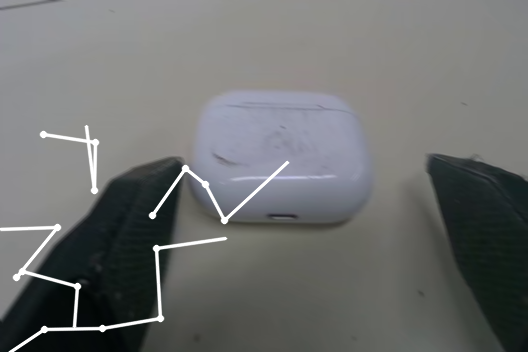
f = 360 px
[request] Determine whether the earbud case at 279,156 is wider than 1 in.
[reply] yes
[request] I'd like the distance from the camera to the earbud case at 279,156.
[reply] 3.7 in
